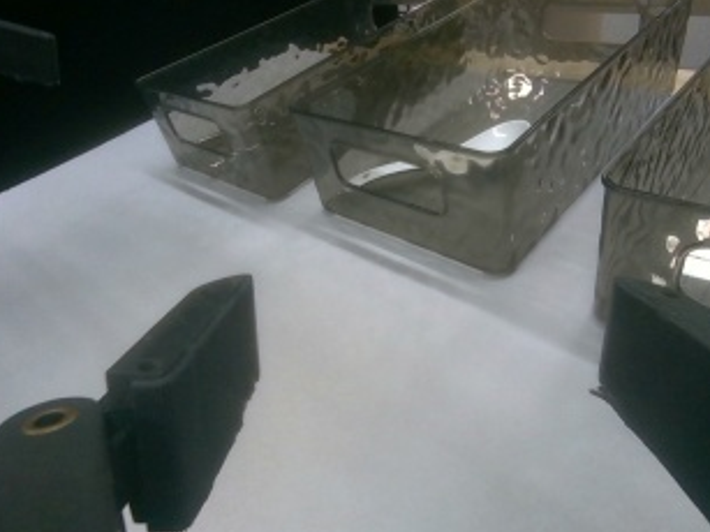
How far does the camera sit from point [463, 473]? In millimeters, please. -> approximately 194 mm
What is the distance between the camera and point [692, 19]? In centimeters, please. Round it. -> approximately 38 cm
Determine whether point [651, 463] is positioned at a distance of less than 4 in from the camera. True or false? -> false
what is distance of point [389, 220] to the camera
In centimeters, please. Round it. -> approximately 31 cm
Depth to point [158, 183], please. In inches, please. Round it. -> approximately 18 in
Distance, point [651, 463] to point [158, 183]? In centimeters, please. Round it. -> approximately 41 cm
